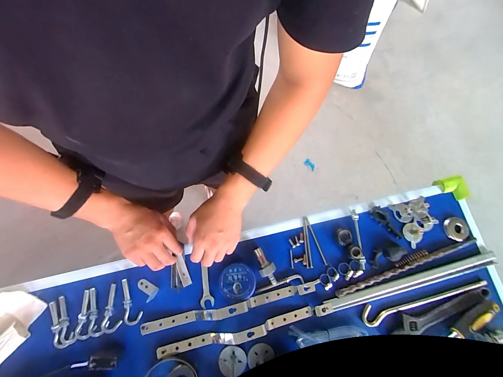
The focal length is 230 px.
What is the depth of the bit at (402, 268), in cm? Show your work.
Edges: (335, 293), (470, 238)
Physical size ≈ 31.1 cm
Size in the image = √((470 - 335)² + (293 - 238)²) = 146 px
Distance = focal length × physical size / size in the image = 230 × 31.1 / 146 = 49.0 cm
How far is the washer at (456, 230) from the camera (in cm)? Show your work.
Edges: (443, 229), (469, 229)
Physical size ≈ 5.8 cm
Size in the image = 469 - 443 = 26 px
Distance = focal length × physical size / size in the image = 230 × 5.8 / 26 = 51.3 cm
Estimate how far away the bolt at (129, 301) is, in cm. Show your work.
Edges: (126, 279), (129, 325)
Physical size ≈ 9.2 cm
Size in the image = √((129 - 126)² + (325 - 279)²) = 46 px
Distance = focal length × physical size / size in the image = 230 × 9.2 / 46 = 46.0 cm
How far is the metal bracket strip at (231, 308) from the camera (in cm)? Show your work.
Edges: (140, 332), (315, 288)
Physical size ≈ 34.9 cm
Size in the image = √((315 - 140)² + (332 - 288)²) = 180 px
Distance = focal length × physical size / size in the image = 230 × 34.9 / 180 = 44.6 cm
